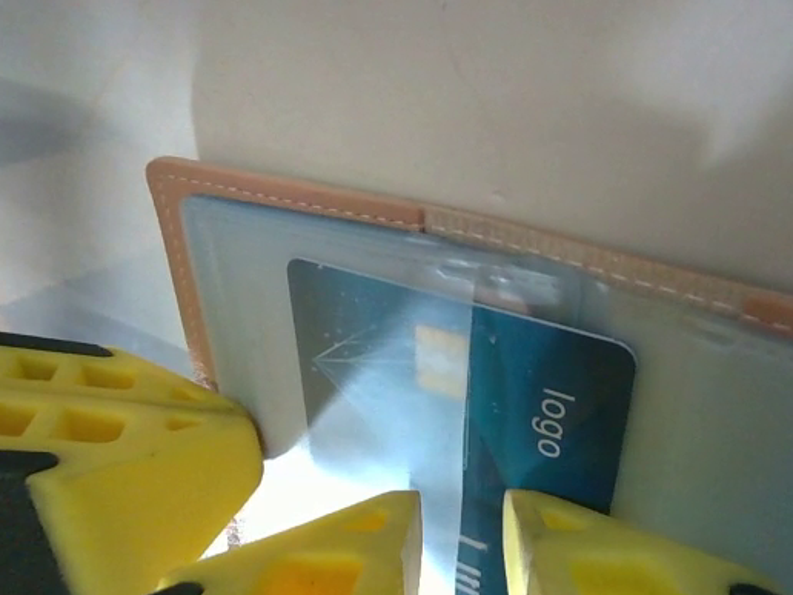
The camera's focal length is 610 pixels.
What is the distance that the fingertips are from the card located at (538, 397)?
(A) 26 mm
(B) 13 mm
(A)
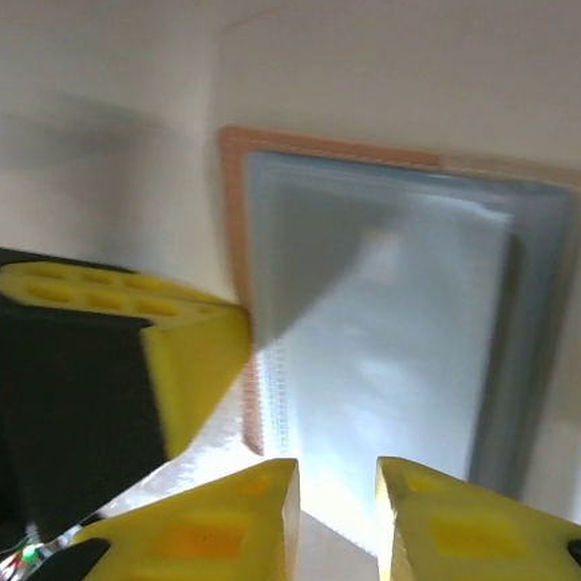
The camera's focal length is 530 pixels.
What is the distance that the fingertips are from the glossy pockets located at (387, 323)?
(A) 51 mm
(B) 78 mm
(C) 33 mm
(C)
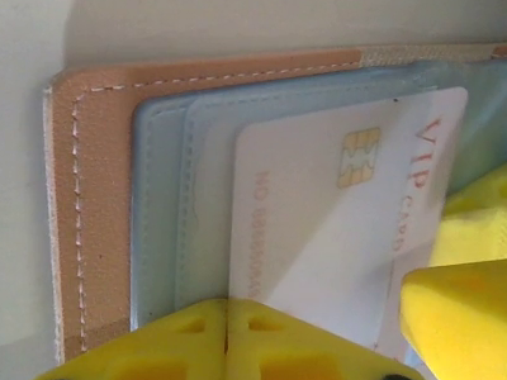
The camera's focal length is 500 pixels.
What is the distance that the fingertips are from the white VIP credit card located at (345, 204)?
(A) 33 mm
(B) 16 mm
(A)
